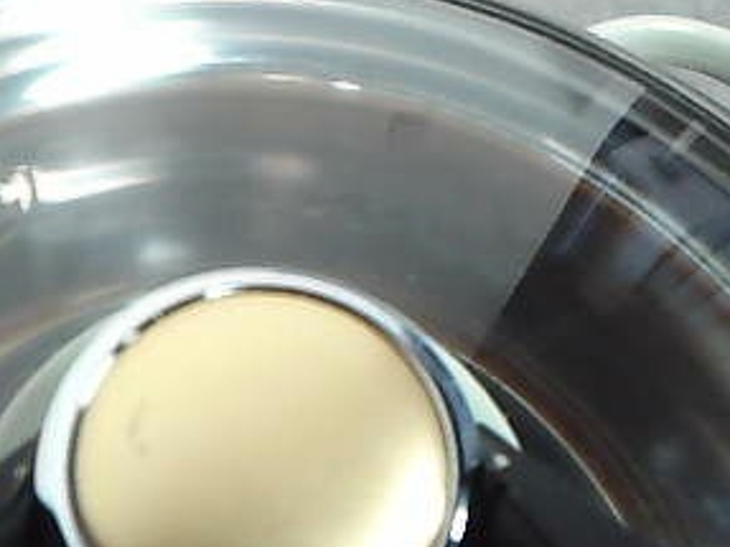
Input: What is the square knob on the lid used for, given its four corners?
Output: The knob is round, not square.
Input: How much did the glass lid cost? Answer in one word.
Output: Unknown
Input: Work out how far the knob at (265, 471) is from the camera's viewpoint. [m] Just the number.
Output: 0.107
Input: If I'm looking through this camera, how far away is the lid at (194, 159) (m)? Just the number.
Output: 0.220
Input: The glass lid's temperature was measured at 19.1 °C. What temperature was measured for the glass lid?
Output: The glass lid's temperature was measured at 19.1 °C.
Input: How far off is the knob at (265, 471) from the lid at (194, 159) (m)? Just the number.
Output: 0.122
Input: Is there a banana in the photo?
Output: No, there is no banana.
